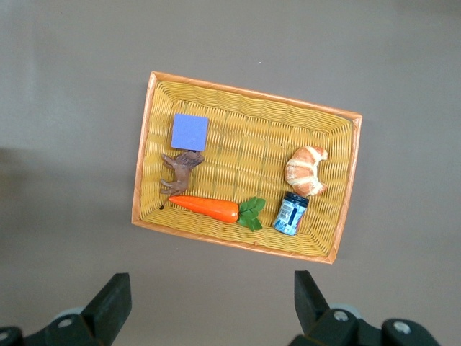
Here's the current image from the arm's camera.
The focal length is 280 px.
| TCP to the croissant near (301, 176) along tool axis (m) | 0.365 |
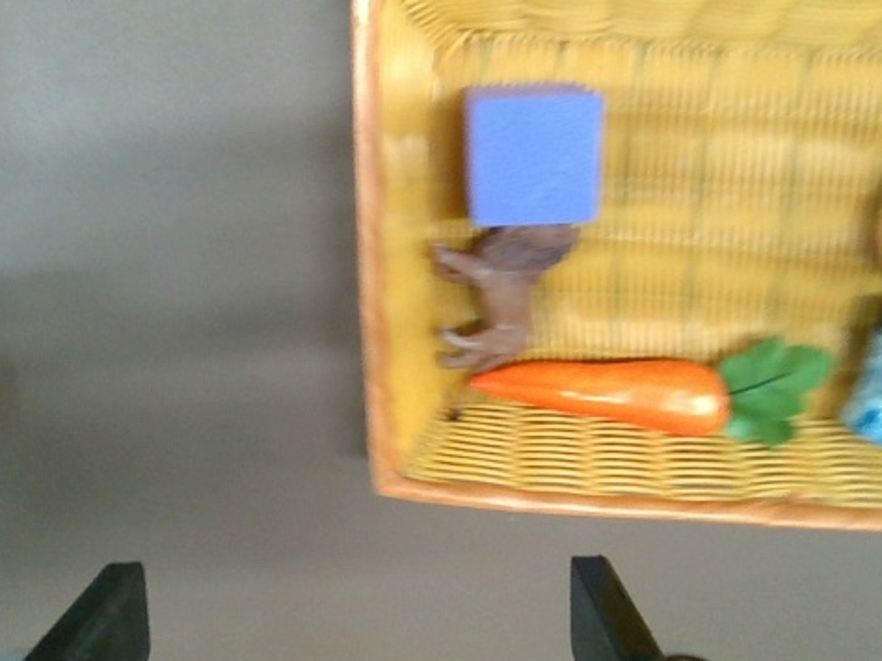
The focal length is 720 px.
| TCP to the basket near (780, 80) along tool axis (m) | 0.234 |
